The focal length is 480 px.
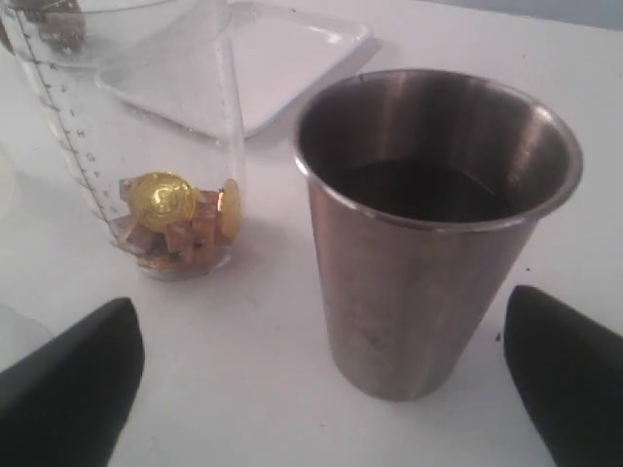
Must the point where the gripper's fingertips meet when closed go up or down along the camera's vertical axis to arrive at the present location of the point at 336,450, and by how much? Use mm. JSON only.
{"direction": "down", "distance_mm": 65}

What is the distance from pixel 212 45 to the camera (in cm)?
20.6

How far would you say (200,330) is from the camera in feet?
0.81

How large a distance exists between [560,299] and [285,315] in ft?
0.48

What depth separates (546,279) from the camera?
270mm

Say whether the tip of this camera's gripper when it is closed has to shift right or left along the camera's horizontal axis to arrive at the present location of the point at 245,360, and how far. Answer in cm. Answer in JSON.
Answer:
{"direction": "left", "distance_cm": 3.3}

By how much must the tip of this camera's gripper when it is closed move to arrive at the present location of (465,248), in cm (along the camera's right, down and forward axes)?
(4.1, -2.4, 1.3)

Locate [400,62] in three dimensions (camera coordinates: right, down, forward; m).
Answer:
(0.090, -0.151, 0.483)

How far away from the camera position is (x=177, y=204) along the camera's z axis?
0.771ft

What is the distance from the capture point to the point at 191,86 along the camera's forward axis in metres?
0.20

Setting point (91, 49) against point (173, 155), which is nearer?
point (91, 49)

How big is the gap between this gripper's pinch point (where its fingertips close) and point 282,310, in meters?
0.14

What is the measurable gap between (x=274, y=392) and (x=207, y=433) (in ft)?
0.11

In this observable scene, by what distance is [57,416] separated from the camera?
0.09m

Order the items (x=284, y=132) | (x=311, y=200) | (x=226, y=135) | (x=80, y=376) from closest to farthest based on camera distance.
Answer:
1. (x=80, y=376)
2. (x=311, y=200)
3. (x=226, y=135)
4. (x=284, y=132)

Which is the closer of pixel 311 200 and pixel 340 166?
pixel 311 200

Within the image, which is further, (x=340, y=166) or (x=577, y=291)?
(x=577, y=291)

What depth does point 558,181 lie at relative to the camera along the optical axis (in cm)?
14.2

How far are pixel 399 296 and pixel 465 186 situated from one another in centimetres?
6.4

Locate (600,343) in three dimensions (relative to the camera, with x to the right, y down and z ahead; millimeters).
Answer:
(53, 24, 89)

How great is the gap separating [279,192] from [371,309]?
6.75 inches

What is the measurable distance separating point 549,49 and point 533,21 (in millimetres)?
83

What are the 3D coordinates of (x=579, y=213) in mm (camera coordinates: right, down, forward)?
(173, 1, 312)

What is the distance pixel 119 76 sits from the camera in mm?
186

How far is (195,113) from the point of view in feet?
0.70

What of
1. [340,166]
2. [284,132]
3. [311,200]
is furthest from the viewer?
[284,132]

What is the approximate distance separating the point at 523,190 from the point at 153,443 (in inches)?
7.02
